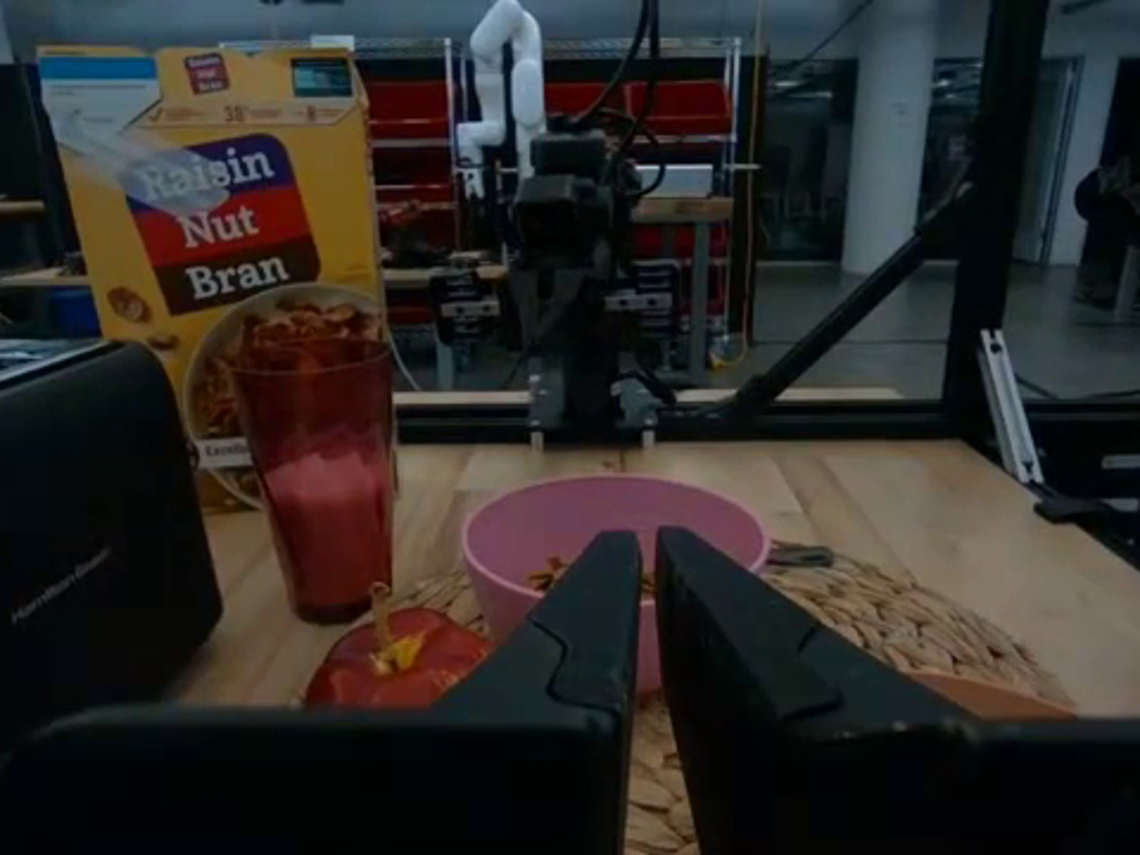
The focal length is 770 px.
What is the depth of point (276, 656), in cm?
42.3
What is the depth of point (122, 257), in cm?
52.5
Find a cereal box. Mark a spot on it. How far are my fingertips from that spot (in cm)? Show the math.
Where the fingertips would meet: pixel (657, 568), depth ≈ 11.0 cm
Cereal box: pixel (214, 155), depth ≈ 51.6 cm
Ahead = object depth - fingertip depth = 51.6 - 11.0 = 40.6 cm
Right of the fingertips ≈ -26.1 cm
Down from the fingertips ≈ -20.7 cm
Distance = √(ahead² + right² + down²) = √(40.6² + (-26.1)² + (-20.7)²) = 52.5 cm
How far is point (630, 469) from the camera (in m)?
0.686
